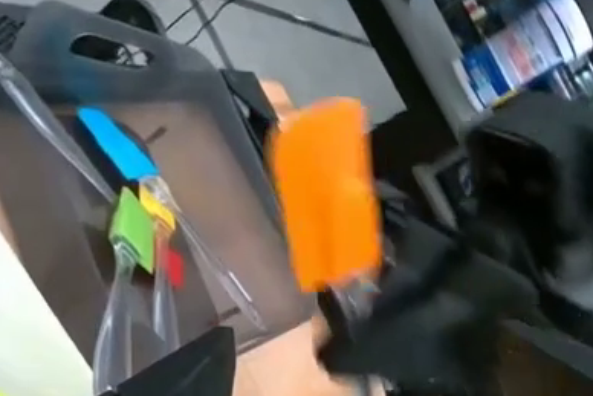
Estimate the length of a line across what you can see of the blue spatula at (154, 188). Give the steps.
Physical size: about 16.2 cm
Opposite edges: (83, 108), (249, 295)
Size in pixels = sqrt((249 - 83)^2 + (295 - 108)^2) = 250 px
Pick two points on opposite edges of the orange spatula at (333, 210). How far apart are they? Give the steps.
Physical size: about 3.2 cm
Opposite edges: (284, 217), (378, 204)
Size in pixels = sqrt((378 - 284)^2 + (217 - 204)^2) = 95 px
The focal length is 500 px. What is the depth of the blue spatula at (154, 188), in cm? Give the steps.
Distance from the camera = focal length * physical size / size in pixels = 500 * 16.2 / 250 = 32.4 cm
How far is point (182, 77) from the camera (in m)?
0.356
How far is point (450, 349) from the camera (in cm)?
19.6
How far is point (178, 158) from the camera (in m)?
0.365
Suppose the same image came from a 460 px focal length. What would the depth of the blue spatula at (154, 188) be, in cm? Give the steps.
Distance from the camera = focal length * physical size / size in pixels = 460 * 16.2 / 250 = 29.8 cm
